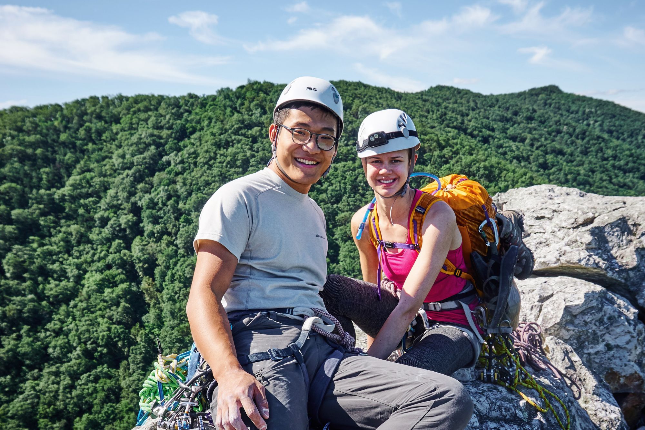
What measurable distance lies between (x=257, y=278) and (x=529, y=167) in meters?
38.2

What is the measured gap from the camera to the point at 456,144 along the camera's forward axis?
37.4 metres

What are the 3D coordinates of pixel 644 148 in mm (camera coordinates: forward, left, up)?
(46312, -34350, 7138)

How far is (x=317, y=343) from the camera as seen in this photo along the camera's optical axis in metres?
2.15

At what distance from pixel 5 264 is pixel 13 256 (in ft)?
3.45

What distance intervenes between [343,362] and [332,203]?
34.2 meters

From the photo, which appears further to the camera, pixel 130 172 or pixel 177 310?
pixel 130 172

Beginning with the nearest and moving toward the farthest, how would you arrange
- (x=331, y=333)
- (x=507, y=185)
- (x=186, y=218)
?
1. (x=331, y=333)
2. (x=507, y=185)
3. (x=186, y=218)

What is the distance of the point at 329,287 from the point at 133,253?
4630 centimetres

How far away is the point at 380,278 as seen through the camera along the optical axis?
3.20m

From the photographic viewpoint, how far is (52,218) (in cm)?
5119

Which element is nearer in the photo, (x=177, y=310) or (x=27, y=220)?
(x=177, y=310)

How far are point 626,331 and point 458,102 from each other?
190 feet

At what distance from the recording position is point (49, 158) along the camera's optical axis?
5875cm

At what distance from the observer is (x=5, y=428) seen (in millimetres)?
32062

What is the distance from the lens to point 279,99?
2480mm

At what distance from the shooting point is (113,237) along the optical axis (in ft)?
158

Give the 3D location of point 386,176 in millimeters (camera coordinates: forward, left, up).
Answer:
(2945, -432, 264)

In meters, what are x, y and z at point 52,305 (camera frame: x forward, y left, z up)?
(43.12, 26.80, -8.99)

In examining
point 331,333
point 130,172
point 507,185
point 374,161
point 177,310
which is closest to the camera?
point 331,333

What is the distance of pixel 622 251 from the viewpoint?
5.20 meters

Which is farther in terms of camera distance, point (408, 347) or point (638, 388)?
point (638, 388)

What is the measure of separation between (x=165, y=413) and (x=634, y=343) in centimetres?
468
